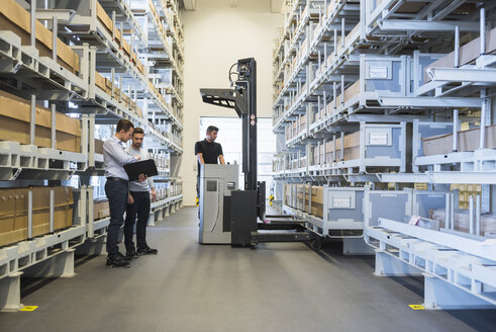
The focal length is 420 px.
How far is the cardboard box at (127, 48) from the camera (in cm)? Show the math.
Endpoints: (122, 39), (131, 57)
Actual size ≈ 32.8 cm
Apparent size = √((131 - 122)² + (57 - 39)²) = 20 px
Distance = focal length × actual size / apparent size = 420 × 32.8 / 20 = 688.8 cm
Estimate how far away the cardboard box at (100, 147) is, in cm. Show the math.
Endpoints: (99, 139), (97, 153)
Actual size ≈ 19.4 cm
Apparent size = √((99 - 97)² + (153 - 139)²) = 14 px
Distance = focal length × actual size / apparent size = 420 × 19.4 / 14 = 582.0 cm
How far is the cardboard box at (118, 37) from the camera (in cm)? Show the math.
Endpoints: (117, 28), (118, 45)
Actual size ≈ 24.5 cm
Apparent size = √((118 - 117)² + (45 - 28)²) = 17 px
Distance = focal length × actual size / apparent size = 420 × 24.5 / 17 = 605.3 cm
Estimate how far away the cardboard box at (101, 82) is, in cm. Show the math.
Endpoints: (95, 71), (105, 92)
Actual size ≈ 29.8 cm
Apparent size = √((105 - 95)² + (92 - 71)²) = 23 px
Distance = focal length × actual size / apparent size = 420 × 29.8 / 23 = 544.2 cm
